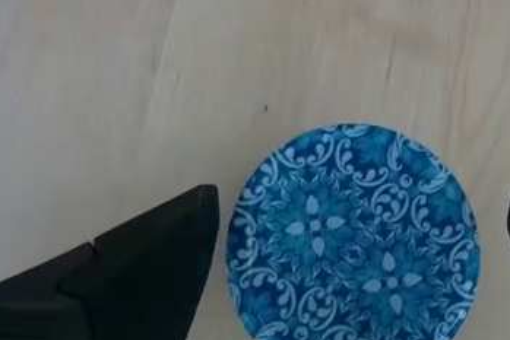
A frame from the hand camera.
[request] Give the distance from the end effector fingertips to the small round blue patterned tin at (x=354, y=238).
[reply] 9 millimetres in a straight line.
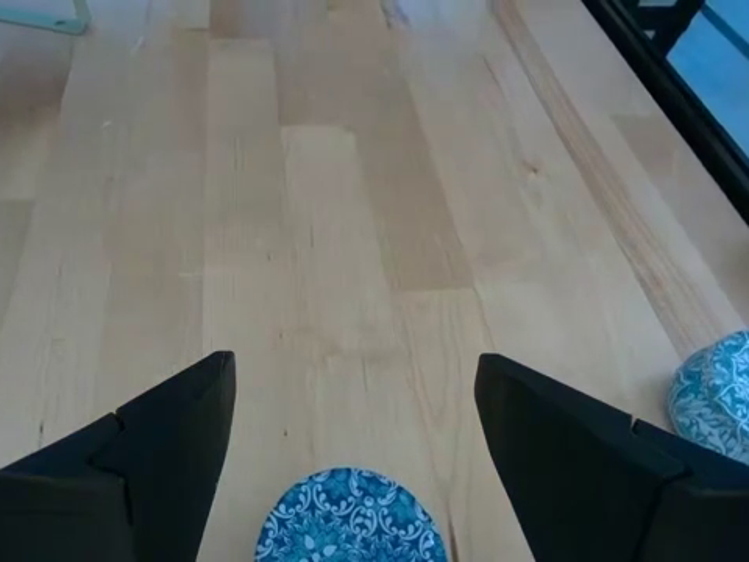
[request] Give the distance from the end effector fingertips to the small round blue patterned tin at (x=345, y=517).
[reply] 82 millimetres in a straight line.
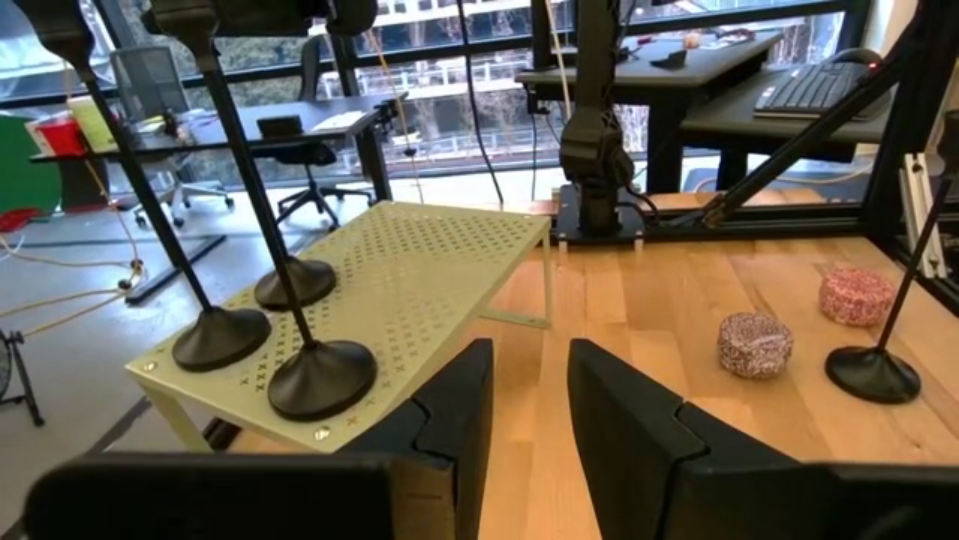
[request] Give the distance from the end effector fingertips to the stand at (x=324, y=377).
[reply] 221 millimetres in a straight line.
